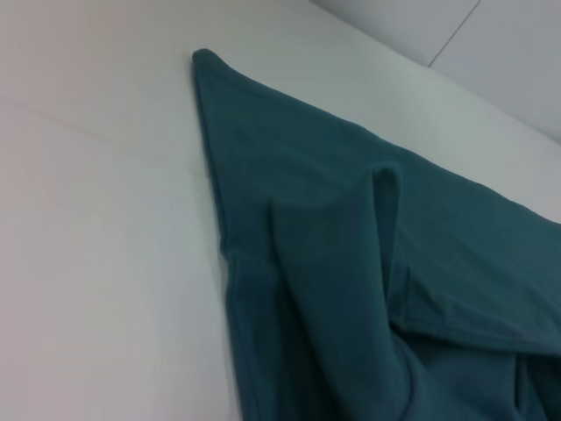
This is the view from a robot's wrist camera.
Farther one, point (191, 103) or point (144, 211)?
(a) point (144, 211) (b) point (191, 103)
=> b
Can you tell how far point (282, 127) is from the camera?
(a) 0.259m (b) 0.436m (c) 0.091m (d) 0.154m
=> b
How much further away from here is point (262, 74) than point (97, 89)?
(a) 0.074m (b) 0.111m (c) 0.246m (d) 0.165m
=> d
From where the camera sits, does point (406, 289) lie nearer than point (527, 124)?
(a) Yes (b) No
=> a
